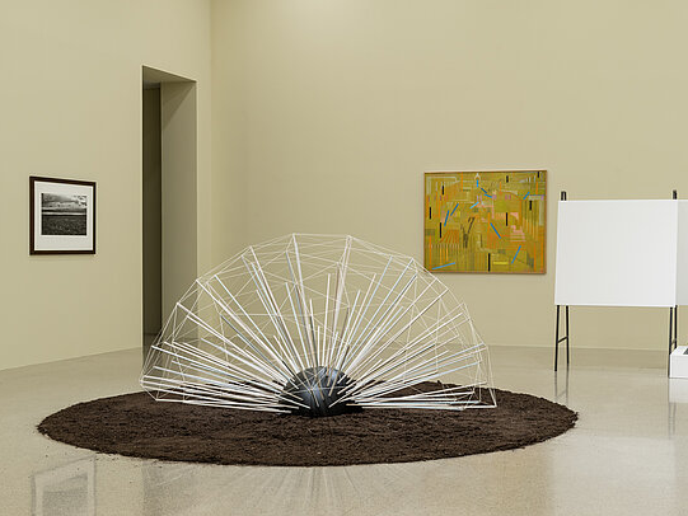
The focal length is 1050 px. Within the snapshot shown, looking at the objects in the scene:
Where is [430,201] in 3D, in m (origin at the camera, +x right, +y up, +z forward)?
(0.82, 0.54, 9.96)

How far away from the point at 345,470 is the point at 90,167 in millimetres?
5602

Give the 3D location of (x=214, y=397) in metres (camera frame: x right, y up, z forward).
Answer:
(-0.72, -0.78, 5.87)

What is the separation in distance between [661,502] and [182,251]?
7.77 meters

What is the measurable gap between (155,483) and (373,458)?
902 mm

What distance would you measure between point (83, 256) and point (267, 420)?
14.0 feet

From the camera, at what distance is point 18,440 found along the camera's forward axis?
4.91m

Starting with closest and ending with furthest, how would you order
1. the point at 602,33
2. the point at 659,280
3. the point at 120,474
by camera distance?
the point at 120,474
the point at 659,280
the point at 602,33

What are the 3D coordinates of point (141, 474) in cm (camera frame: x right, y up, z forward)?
(-79, -85, 412)

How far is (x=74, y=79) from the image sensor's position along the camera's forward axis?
8820mm

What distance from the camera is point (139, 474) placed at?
162 inches

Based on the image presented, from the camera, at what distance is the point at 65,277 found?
8.72m

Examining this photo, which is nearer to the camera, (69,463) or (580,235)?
(69,463)

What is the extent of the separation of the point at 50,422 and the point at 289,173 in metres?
5.57

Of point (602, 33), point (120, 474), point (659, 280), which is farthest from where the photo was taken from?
point (602, 33)

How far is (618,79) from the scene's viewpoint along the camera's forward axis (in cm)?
941

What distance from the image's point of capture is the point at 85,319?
896 cm

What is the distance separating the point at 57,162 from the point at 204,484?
5.28 m

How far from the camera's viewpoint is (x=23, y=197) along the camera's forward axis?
8.24 meters

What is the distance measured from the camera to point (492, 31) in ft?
32.2

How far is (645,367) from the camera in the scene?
25.7 feet

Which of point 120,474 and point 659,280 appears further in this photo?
point 659,280
